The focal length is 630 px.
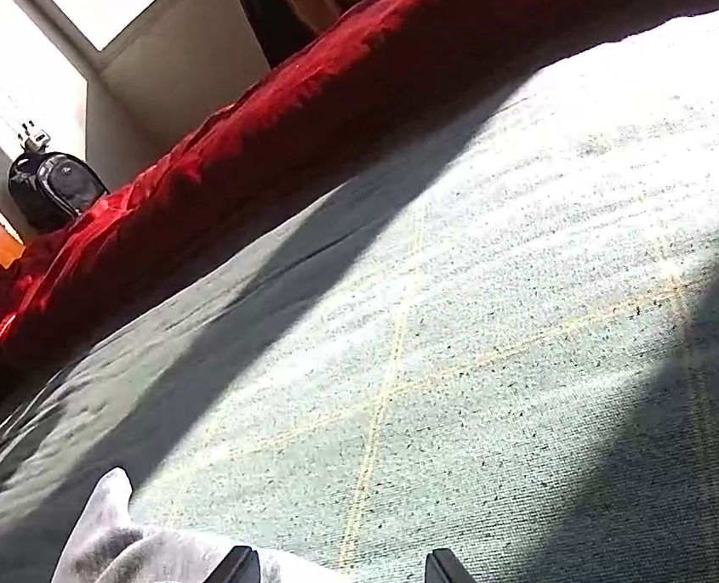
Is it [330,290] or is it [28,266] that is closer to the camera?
[330,290]

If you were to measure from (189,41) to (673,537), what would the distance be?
258.5 centimetres

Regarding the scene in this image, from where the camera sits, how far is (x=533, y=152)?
46.2 cm

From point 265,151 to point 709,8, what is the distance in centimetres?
56.4

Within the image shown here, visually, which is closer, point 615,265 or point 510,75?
point 615,265

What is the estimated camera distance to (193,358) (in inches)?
23.33

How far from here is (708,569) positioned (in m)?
0.16

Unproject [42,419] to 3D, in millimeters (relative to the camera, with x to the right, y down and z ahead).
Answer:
(-449, 166, 809)

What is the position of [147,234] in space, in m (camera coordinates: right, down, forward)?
(-0.319, -0.094, 0.931)

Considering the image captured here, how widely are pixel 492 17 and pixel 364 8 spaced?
1.161 ft

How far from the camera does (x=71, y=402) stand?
767mm

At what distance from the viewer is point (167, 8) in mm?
2324

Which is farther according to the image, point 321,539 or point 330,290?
point 330,290

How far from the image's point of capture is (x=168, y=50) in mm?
2411

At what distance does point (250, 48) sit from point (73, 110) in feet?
2.41

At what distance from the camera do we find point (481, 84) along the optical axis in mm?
693

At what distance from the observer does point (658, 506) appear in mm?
185
